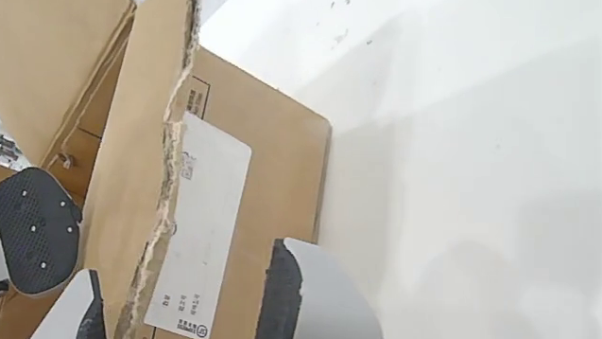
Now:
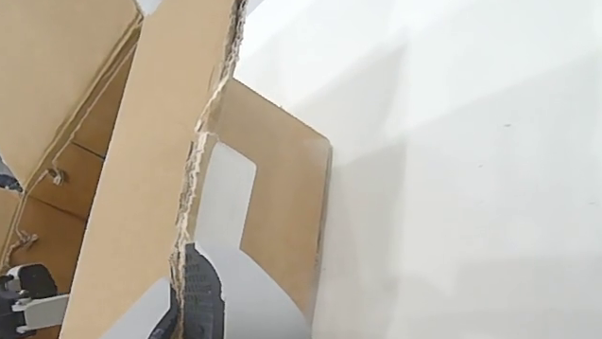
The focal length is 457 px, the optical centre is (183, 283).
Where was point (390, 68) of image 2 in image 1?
out of view
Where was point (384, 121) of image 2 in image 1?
[584, 7]
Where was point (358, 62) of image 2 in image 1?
out of view
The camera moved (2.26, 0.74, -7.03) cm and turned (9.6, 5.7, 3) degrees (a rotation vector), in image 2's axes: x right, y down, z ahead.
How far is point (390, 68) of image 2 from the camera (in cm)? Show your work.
Same point in image 1: out of view, so can't triangulate
Depth by eye ≈ 30.0 cm
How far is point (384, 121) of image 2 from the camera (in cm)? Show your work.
Same point in image 1: (584, 7)
Lens distortion: too large to triangulate
Depth by eye ≈ 29.0 cm
